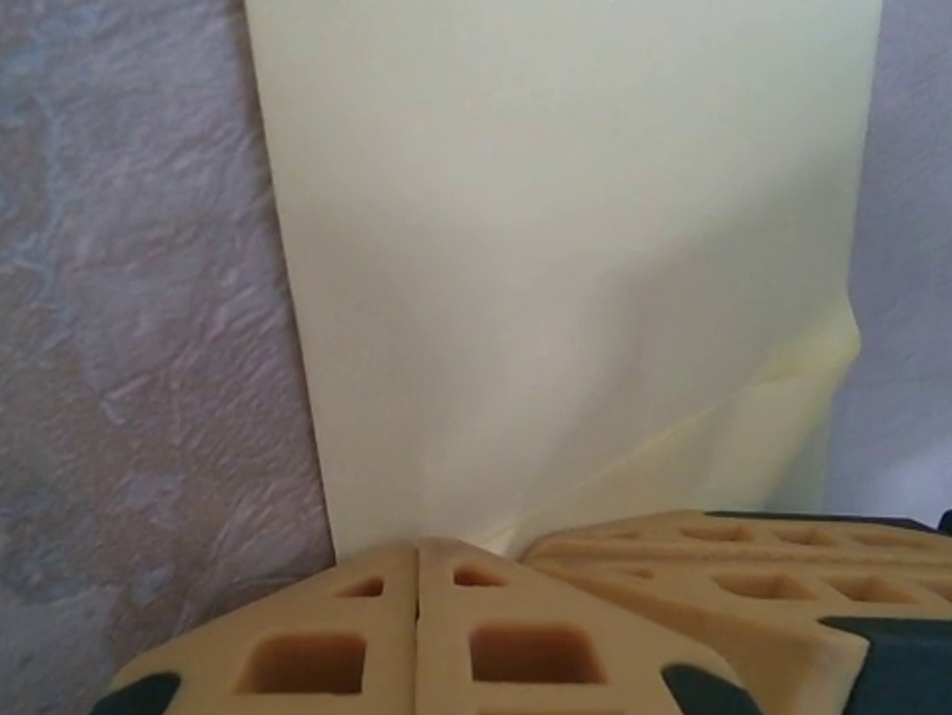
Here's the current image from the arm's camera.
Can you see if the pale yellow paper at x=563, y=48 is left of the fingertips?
no
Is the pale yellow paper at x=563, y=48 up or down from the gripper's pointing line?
For pointing at the pale yellow paper at x=563, y=48, the required vertical shift in the gripper's own frame is up.
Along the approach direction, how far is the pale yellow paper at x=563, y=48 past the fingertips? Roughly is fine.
Measured along the approach axis, the fingertips are short of the pale yellow paper at x=563, y=48 by 0.02 meters.
